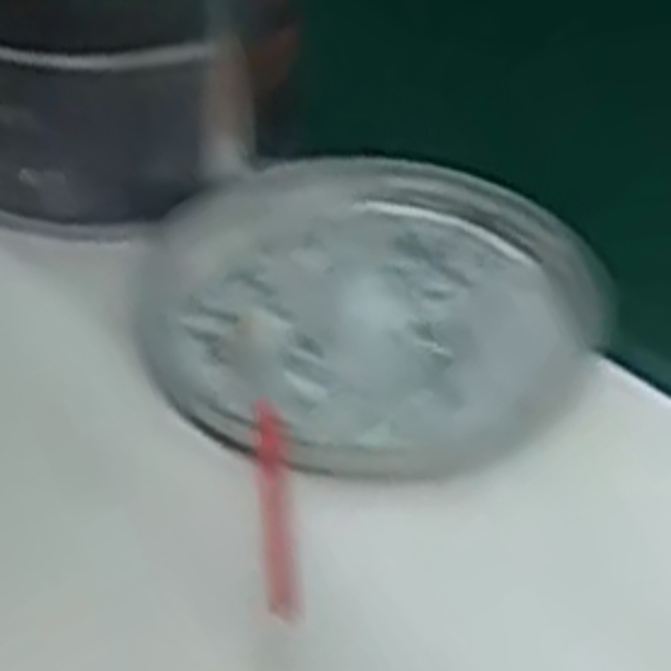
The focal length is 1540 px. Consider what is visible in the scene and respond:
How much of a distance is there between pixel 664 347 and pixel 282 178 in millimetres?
431

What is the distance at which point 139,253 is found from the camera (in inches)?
18.37

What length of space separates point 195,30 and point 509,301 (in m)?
0.12

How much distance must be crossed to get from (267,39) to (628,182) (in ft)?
1.24

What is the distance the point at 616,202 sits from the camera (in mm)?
822

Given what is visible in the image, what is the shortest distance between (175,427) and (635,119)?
1.461ft

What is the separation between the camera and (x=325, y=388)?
431 millimetres

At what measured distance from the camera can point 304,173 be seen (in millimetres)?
497

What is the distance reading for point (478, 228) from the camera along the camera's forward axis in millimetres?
491

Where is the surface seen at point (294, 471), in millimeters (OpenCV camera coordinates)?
(-11, 35, 398)

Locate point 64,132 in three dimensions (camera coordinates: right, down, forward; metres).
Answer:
(-0.082, -0.061, 0.465)

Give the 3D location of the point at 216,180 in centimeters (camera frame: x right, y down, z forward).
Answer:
(-3.7, -4.8, 48.3)

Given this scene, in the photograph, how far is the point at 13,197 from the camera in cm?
47.4

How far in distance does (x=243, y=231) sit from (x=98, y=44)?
72 millimetres

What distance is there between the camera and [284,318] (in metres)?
0.45

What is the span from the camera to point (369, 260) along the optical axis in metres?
0.48

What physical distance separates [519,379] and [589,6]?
14.88 inches

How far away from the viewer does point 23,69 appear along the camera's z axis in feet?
1.49
